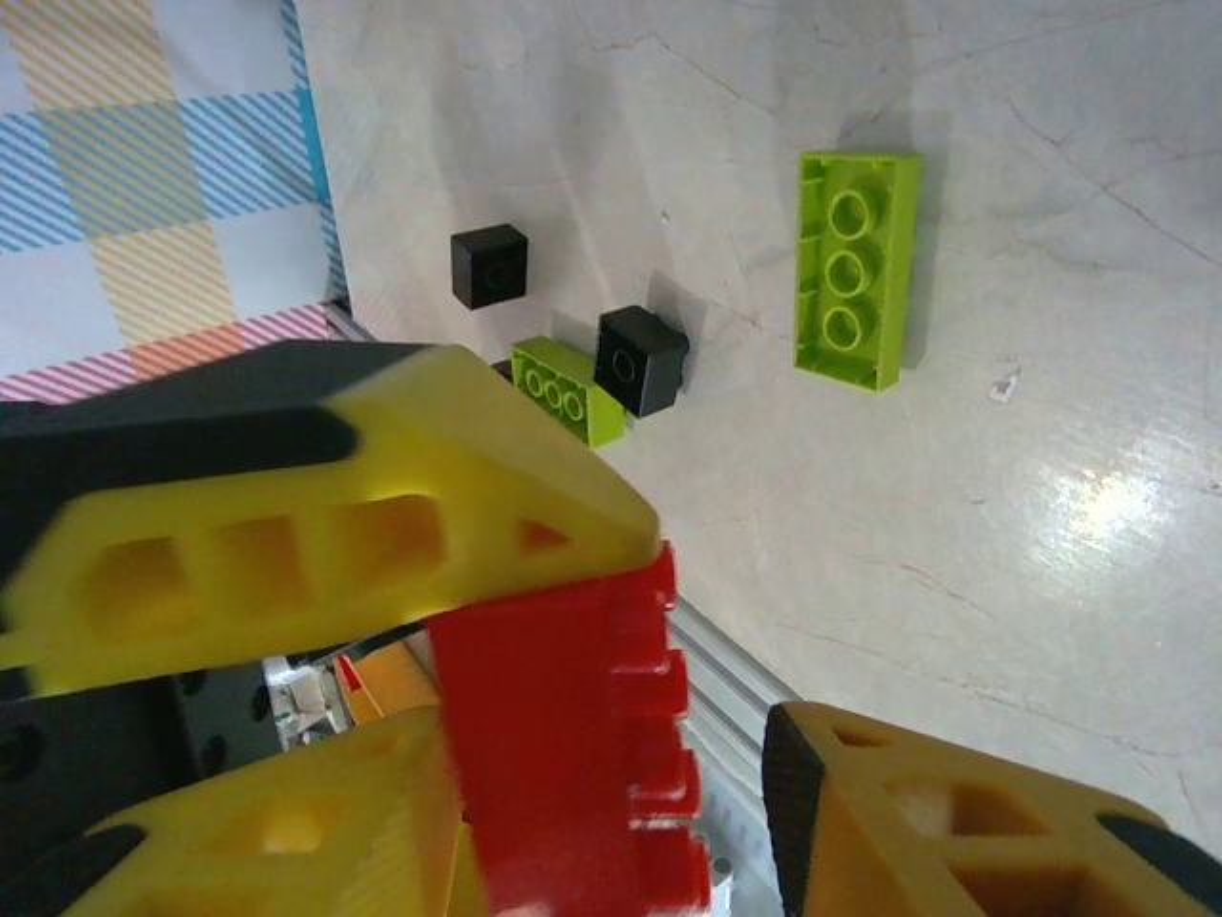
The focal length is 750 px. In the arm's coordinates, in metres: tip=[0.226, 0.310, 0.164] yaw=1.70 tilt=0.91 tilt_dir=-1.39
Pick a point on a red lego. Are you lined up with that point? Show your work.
Red lego: at (562, 679)
Spot straight below the gripper: (614, 744)
Gap right in the image ≈ 0.001 m
Gap up in the image ≈ 0.017 m
Image right, in the arm's axes = (cos(yaw), sin(yaw)) = (cos(1.70), sin(1.70)) = (-0.129, 0.992)
Image up, in the arm's axes = (-sin(yaw), cos(yaw)) = (-0.992, -0.129)
Move = gap right · image right + gap up · image up = 0.001 · (-0.129, 0.992) + 0.017 · (-0.992, -0.129) = (-0.017, -0.001) m
Goal = tip + move = (0.226, 0.310) + (-0.017, -0.001) = (0.209, 0.309) m
Length of the move = √((-0.017)² + (-0.001)²) = 0.017 m
Lined up (within 0.02 m)? 0.017 < 0.02, so yes
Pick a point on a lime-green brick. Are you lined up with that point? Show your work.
Lime-green brick: at (860, 195)
Spot straight below the gripper: (614, 744)
Gap right in the image ≈ -0.072 m, ignoring height (the point only appears right of the landing spot because of the viewpoint)
Gap up in the image ≈ 0.042 m
Image right, in the arm's axes = (cos(yaw), sin(yaw)) = (cos(1.70), sin(1.70)) = (-0.129, 0.992)
Image up, in the arm's axes = (-sin(yaw), cos(yaw)) = (-0.992, -0.129)
Move = gap right · image right + gap up · image up = -0.072 · (-0.129, 0.992) + 0.042 · (-0.992, -0.129) = (-0.032, -0.077) m
Goal = tip + move = (0.226, 0.310) + (-0.032, -0.077) = (0.194, 0.233) m
Length of the move = √((-0.032)² + (-0.077)²) = 0.083 m
Lined up (within 0.02 m)? 0.083 ≥ 0.02, so no
